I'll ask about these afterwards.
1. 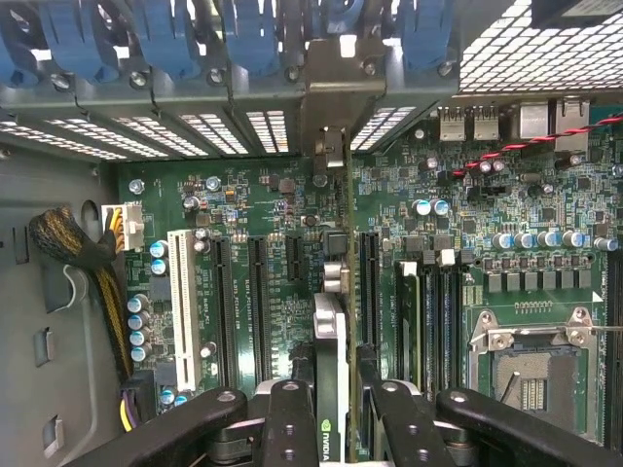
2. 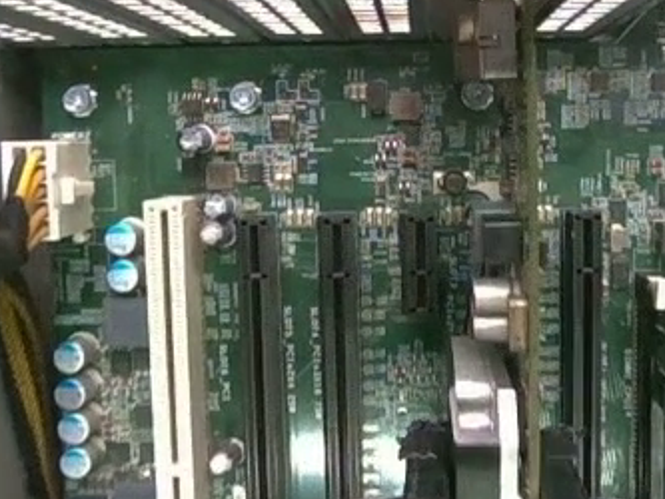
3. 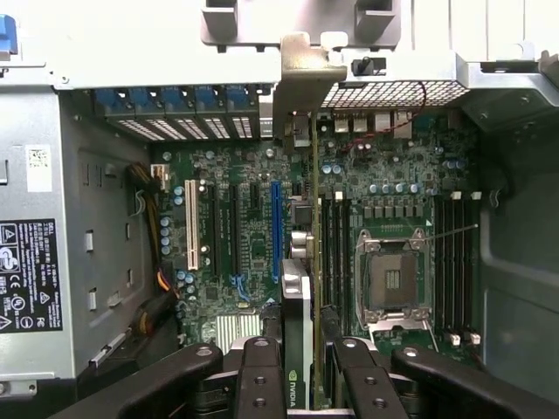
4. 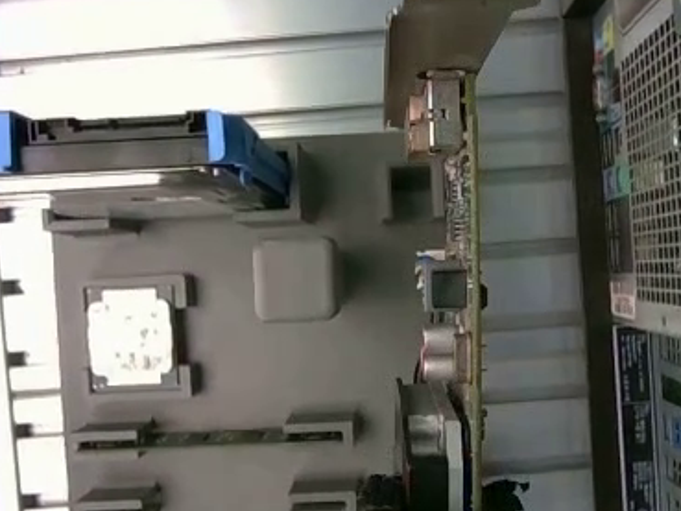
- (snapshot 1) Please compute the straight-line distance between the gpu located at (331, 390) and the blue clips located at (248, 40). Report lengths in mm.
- ~113 millimeters.
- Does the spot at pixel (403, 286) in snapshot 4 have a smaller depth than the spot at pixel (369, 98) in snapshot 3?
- No.
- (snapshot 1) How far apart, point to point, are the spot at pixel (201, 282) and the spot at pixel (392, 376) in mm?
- ~120 millimeters.
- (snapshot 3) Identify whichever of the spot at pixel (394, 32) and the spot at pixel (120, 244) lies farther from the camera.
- The spot at pixel (394, 32).
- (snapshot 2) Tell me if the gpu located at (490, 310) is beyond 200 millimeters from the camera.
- No.
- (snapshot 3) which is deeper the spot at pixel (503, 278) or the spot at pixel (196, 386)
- The spot at pixel (503, 278).
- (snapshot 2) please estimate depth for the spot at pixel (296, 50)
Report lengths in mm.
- ~197 millimeters.
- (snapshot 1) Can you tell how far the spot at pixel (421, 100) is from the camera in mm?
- ~111 millimeters.
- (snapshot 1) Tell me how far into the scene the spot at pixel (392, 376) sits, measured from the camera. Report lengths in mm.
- ~217 millimeters.
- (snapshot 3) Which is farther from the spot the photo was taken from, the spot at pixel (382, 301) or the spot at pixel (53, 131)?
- The spot at pixel (382, 301).
